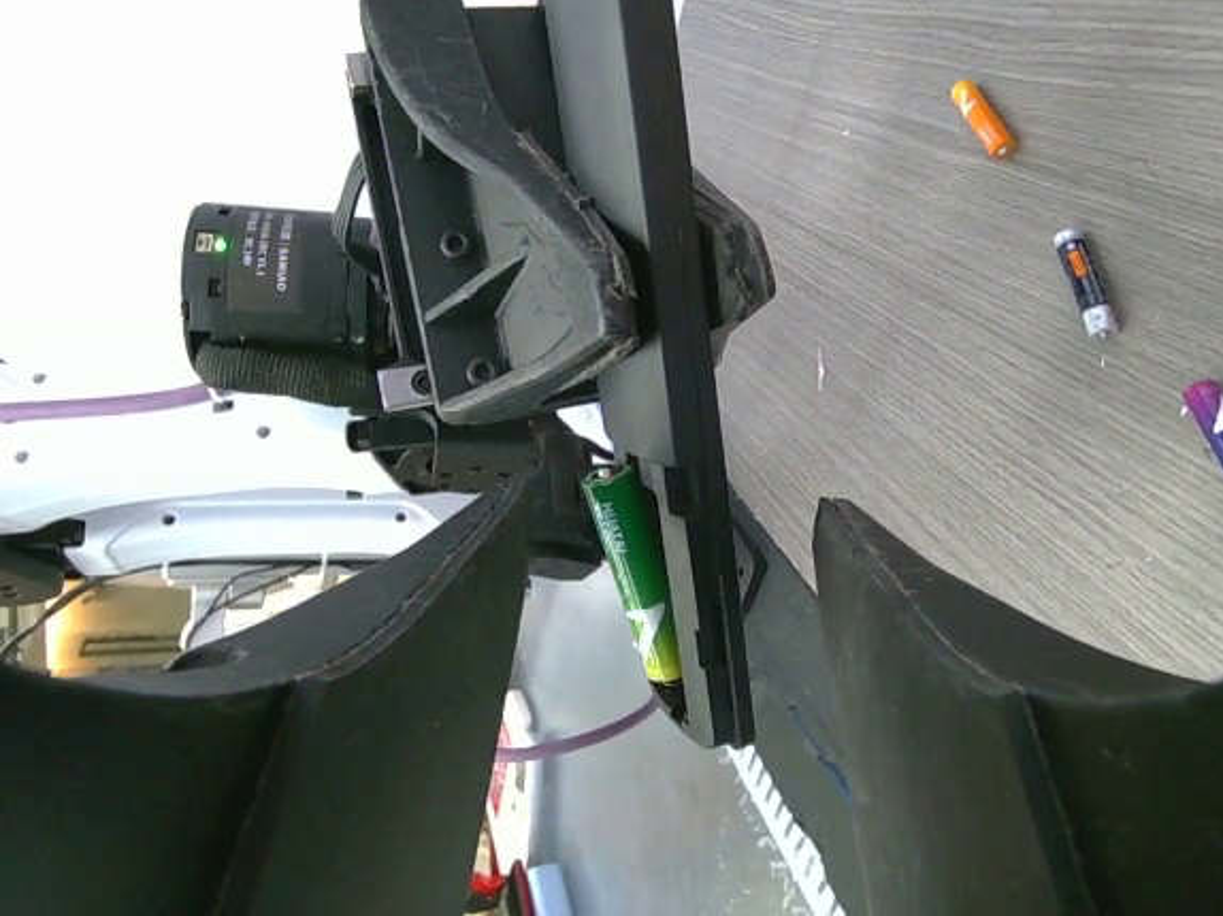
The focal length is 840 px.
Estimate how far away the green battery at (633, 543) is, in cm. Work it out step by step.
Actual size ≈ 4.3 cm
Edges: (608, 467), (680, 679)
Apparent size = sqrt((680 - 608)^2 + (679 - 467)^2) = 224 px
Depth = focal length * actual size / apparent size = 840 * 4.3 / 224 = 16.1 cm
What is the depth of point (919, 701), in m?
0.080
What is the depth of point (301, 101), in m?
0.618
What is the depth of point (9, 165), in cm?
58.0
